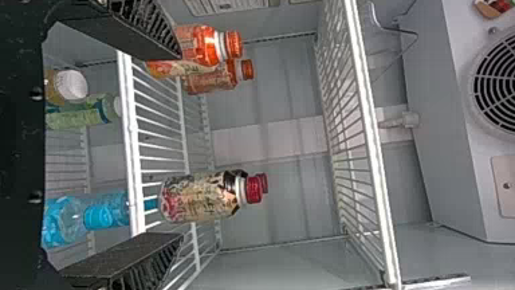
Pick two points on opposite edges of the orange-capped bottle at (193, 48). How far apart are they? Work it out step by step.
Real size: about 6.0 cm
Endpoints: (191, 26), (196, 72)
Size in pixels = sqrt((196 - 191)^2 + (72 - 26)^2) = 46 px
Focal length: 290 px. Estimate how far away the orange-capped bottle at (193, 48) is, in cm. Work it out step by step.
Distance = focal length * real size / size in pixels = 290 * 6.0 / 46 = 37.8 cm
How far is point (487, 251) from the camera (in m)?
0.428
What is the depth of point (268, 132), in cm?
67.8
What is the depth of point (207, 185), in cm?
38.5
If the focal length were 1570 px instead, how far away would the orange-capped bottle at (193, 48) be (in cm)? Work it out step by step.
Distance = focal length * real size / size in pixels = 1570 * 6.0 / 46 = 204.8 cm
